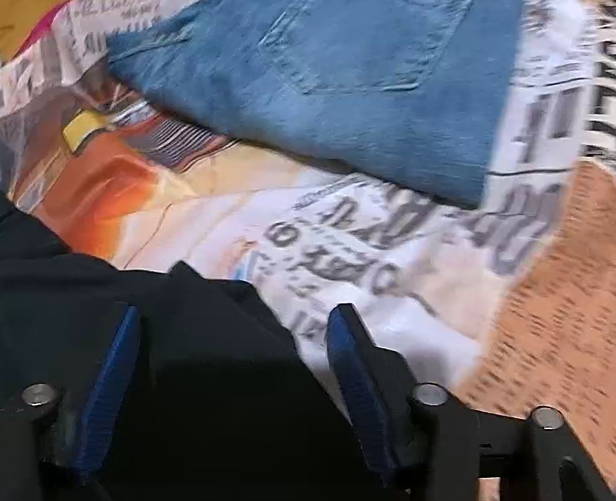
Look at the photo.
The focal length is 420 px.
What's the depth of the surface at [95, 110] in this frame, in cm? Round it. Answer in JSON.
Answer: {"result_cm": 24}
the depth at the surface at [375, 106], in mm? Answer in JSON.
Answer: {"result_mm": 202}
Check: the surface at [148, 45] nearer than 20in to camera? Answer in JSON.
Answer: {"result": true}
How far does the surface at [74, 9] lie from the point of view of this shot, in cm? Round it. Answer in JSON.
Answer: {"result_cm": 22}
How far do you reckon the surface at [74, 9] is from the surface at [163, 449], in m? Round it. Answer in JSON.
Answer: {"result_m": 0.28}
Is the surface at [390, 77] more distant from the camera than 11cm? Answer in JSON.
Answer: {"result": true}
